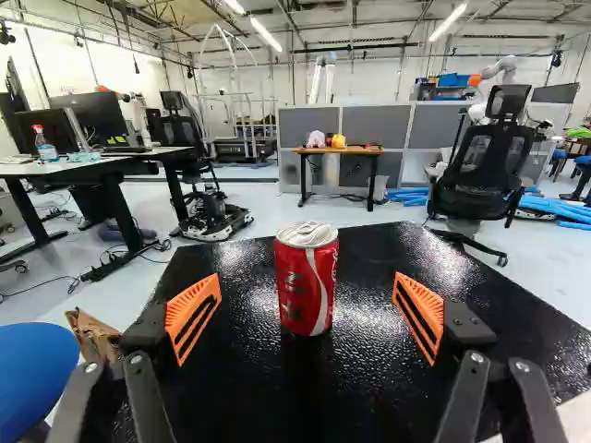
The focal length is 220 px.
i need the depth for pixel (293,135)
2.88 meters, roughly.

Could you tell me how far apart pixel (293,135) and pixel (321,375) really are?
About 3.03 meters.

how far away is pixel (439,117) from the camera in this shot
I'd estimate 2.69 meters.

Which one is farther, camera-wise: pixel (321,375) or pixel (255,269)?
Looks like pixel (255,269).

Please give distance of pixel (255,269) from pixel (216,221).
My estimate is 1.93 meters.

Which is the closer of the two, pixel (355,384) or pixel (216,221)?
Going with pixel (355,384).

What's the distance to pixel (97,241) from the camera position?
Depth: 2.17 meters.

